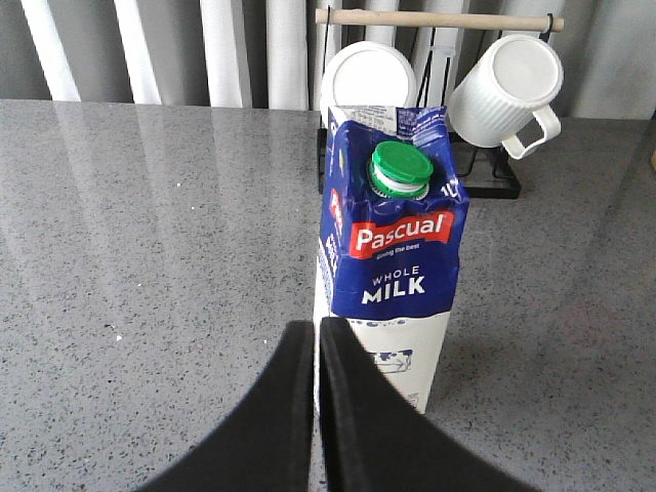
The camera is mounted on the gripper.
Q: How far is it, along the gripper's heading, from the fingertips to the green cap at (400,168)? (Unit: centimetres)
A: Close to 13.5 centimetres.
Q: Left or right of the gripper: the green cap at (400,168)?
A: Confirmed: right.
